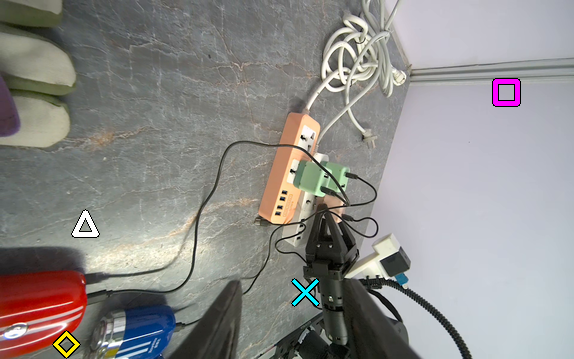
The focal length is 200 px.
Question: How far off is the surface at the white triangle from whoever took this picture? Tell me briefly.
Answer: Roughly 17.5 centimetres from the viewpoint.

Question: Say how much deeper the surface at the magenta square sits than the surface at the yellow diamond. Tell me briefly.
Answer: About 36.6 centimetres.

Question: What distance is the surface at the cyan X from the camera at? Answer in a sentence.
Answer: Its depth is about 48.9 centimetres.

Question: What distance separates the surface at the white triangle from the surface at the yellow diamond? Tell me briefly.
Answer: About 11.0 centimetres.

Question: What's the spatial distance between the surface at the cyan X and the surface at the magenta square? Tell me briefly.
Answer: Roughly 73.7 centimetres.

